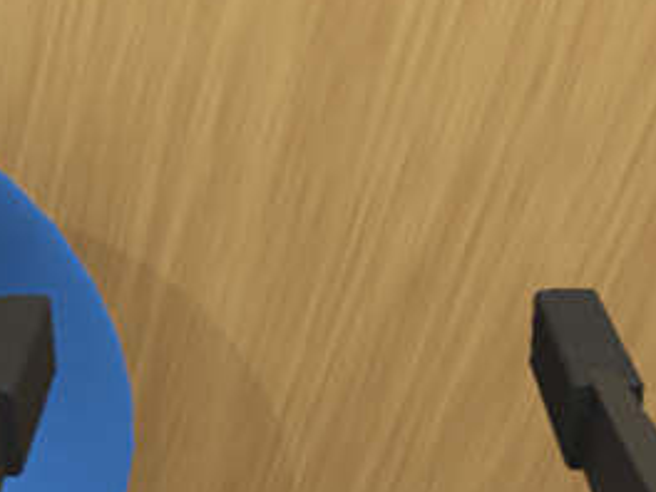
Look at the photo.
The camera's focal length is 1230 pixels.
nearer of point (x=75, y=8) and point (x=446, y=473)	Point (x=75, y=8).
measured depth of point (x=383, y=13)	270 mm.
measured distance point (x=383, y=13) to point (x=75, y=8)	68 mm.
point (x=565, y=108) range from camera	280 mm.
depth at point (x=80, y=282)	270 mm.
